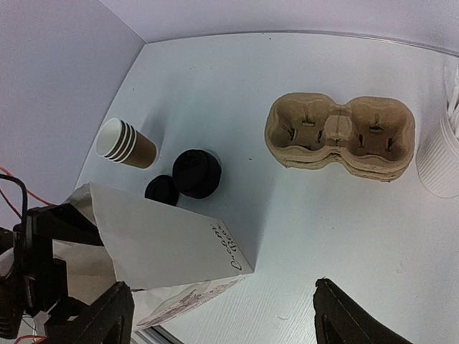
Query: For the fingers to point straight at the white ribbed cup, how much horizontal and vertical travel is needed?
A) 264mm to the right / 6mm up
B) 264mm to the left / 6mm up
Result: A
Query: How far across, left or right, is the lid at (x=161, y=190) from the jaws?
A) 125mm to the right
B) 125mm to the left
Result: B
Query: I need the approach-axis distance from the fingertips to the lid at (x=161, y=190).
A) 375mm
B) 746mm
Result: A
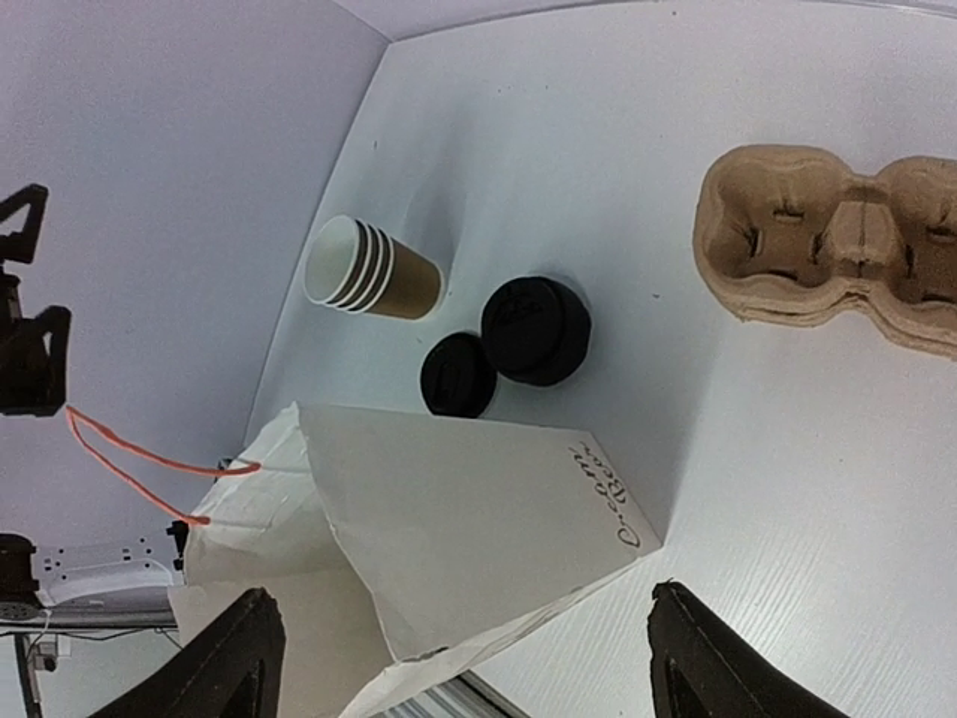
Query: How far across, left or right, is the bag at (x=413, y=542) from the jaws?
A) 20mm to the right
B) 20mm to the left
Result: B
Query: I need the approach-axis distance from the fingertips to the bag.
A) 153mm
B) 273mm
C) 85mm
D) 48mm
Result: C
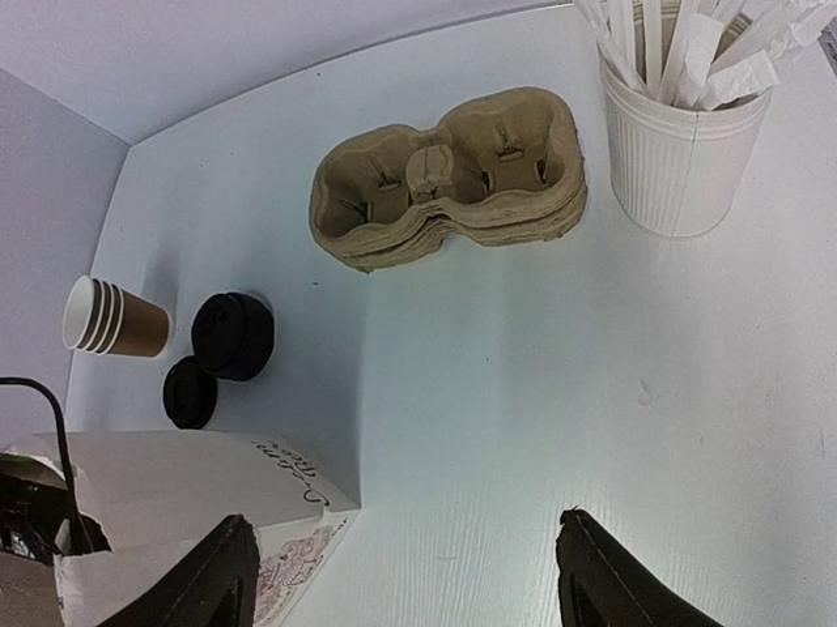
Query: How far across, left or right, is the lid at (x=190, y=391) from the jaws?
A) 241mm to the right
B) 241mm to the left
Result: B
Query: I need the approach-axis distance from the fingertips to the white ribbed cup at (x=678, y=162).
A) 105mm
B) 172mm
Result: B
